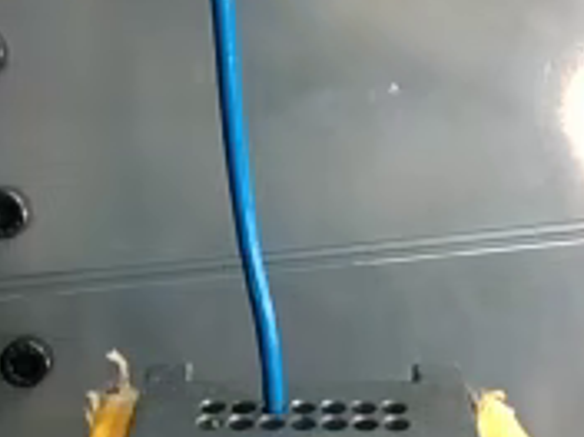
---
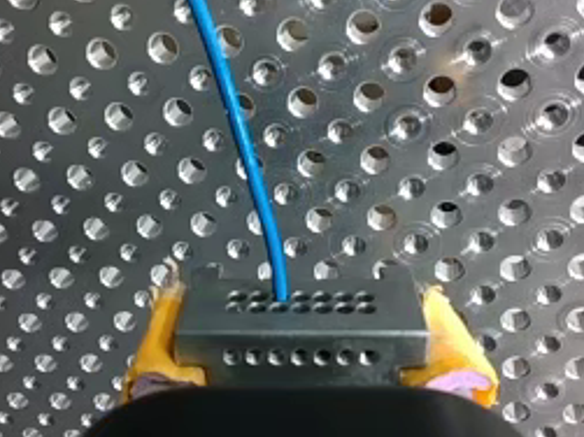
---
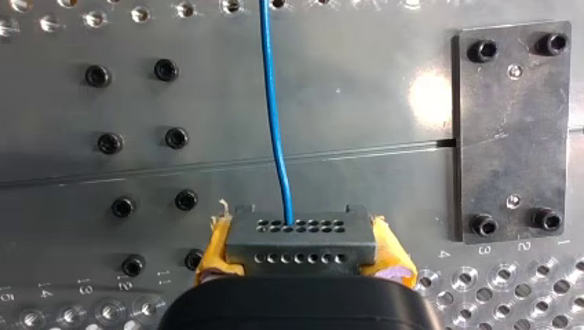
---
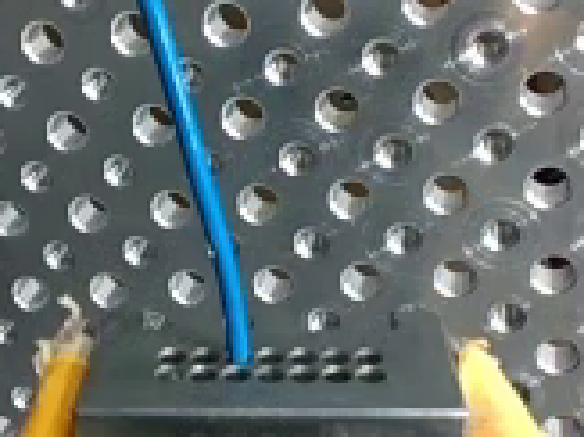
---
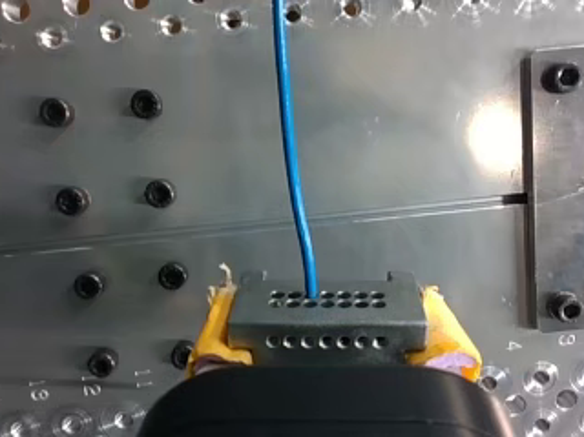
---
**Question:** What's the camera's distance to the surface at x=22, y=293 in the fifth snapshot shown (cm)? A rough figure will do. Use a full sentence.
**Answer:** The camera's distance to the surface at x=22, y=293 in the fifth snapshot shown comes out to 20cm.

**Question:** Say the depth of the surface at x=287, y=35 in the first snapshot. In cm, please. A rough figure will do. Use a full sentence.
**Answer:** The depth at the surface at x=287, y=35 in the first snapshot is 19cm.

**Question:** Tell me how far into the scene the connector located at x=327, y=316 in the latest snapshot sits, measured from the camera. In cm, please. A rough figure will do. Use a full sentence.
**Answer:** Seen from the camera, the connector located at x=327, y=316 in the latest snapshot lies at a depth of 11cm.

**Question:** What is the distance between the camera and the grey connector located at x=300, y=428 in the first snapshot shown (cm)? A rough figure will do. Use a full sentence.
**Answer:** Measured from the camera, the grey connector located at x=300, y=428 in the first snapshot shown is 12cm away.

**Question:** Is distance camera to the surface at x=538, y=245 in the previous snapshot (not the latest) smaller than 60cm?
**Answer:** Yes.

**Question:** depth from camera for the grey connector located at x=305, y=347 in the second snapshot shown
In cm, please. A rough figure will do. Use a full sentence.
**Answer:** The z-distance from the camera to the grey connector located at x=305, y=347 in the second snapshot shown is 11cm.

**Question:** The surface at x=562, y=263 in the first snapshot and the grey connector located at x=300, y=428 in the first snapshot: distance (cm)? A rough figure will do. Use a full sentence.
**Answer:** In the real scene, the surface at x=562, y=263 in the first snapshot and the grey connector located at x=300, y=428 in the first snapshot are separated by 10cm, point to point.

